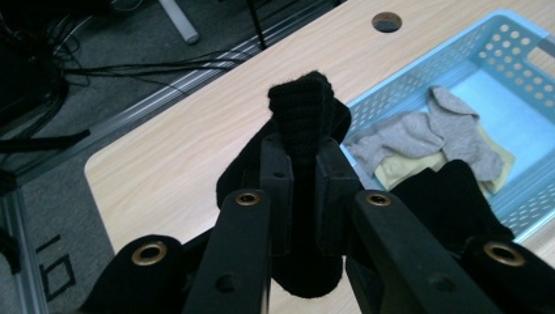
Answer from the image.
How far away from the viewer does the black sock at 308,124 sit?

Its depth is about 97 mm.

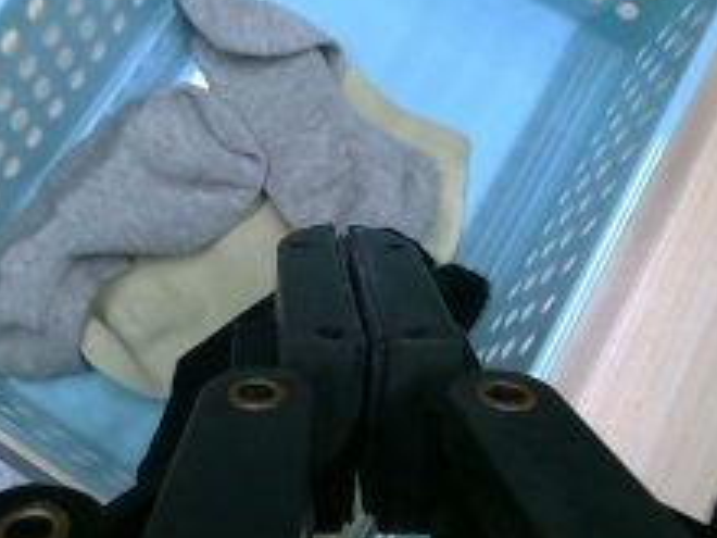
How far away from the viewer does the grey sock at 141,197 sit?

Its depth is about 284 mm.

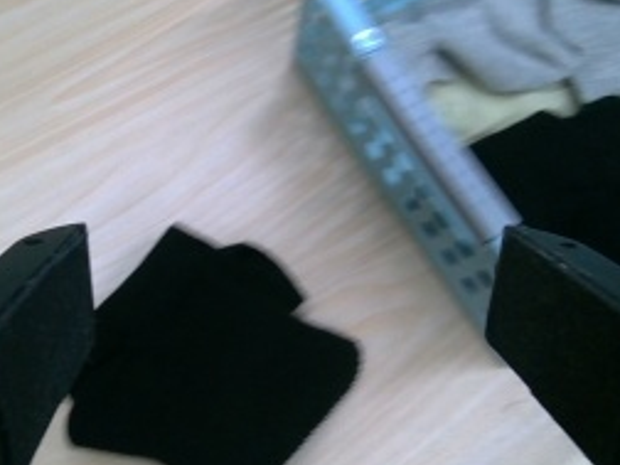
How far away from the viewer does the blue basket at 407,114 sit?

Its depth is about 195 mm.

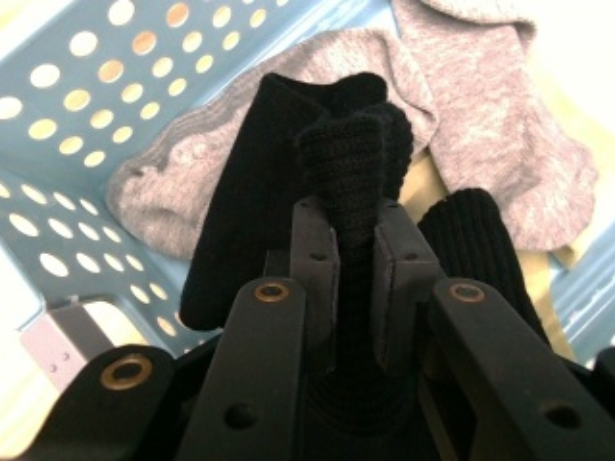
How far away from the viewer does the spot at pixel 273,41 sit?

Its depth is about 193 mm.

